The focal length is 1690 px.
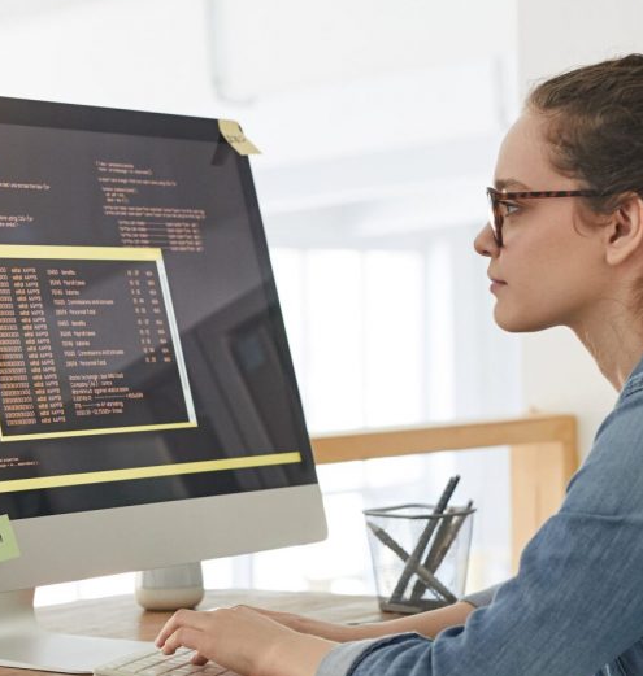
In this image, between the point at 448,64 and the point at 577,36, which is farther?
the point at 448,64

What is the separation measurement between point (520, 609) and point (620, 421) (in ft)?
0.52

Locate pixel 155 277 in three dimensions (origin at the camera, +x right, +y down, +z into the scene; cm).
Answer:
(-16, -6, 167)

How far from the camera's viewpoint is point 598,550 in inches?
46.4

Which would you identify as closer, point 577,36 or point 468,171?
point 577,36

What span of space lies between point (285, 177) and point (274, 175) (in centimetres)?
7

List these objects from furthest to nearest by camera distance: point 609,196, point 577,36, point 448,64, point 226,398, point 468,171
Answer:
1. point 468,171
2. point 448,64
3. point 577,36
4. point 226,398
5. point 609,196

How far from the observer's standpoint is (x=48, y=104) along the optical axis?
1.61m

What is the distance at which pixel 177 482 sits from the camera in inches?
64.3

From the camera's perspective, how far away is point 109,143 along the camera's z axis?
1662 mm

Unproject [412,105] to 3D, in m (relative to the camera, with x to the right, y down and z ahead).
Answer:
(0.41, -1.06, 7.67)

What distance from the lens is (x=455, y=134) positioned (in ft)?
24.8

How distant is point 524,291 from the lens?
1444mm

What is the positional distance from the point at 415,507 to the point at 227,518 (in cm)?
30

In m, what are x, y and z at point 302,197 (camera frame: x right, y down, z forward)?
(-0.11, -0.83, 9.97)

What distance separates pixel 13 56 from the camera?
21.2ft

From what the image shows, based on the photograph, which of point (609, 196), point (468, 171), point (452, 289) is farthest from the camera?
point (452, 289)

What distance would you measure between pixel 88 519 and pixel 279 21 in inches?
177

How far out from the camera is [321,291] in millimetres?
12745

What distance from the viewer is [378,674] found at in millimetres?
1237

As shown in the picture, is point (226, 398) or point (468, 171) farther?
point (468, 171)

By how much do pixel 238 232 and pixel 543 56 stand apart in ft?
5.06

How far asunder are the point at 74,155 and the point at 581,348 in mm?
1684
